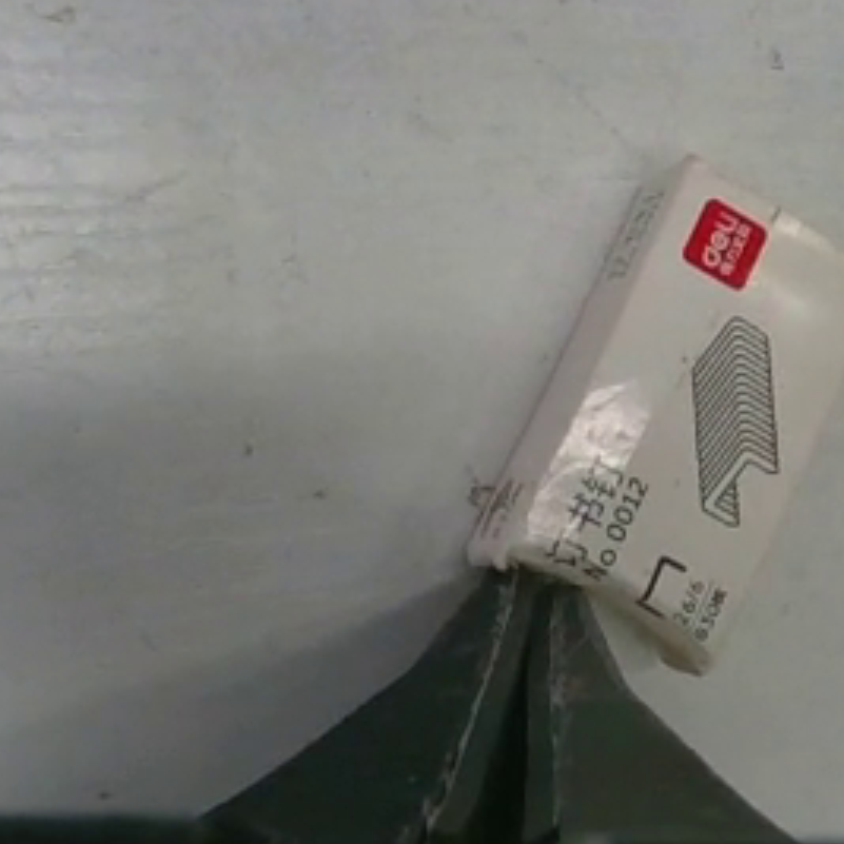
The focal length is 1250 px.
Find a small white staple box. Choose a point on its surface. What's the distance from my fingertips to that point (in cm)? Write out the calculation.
Where the fingertips would meet: at (533, 606), depth ≈ 14.9 cm
Small white staple box: at (655, 466), depth ≈ 14.2 cm
Forward = object depth - fingertip depth = 14.2 - 14.9 = -0.7 cm
Right of the fingertips ≈ 1.4 cm
Down from the fingertips ≈ -1.7 cm
Straight-line distance = sqrt(forward^2 + right^2 + down^2) = sqrt((-0.7)^2 + 1.4^2 + (-1.7)^2) = 2.3 cm
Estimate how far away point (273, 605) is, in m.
0.140
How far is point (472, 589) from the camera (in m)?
0.150
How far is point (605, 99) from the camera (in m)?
0.155
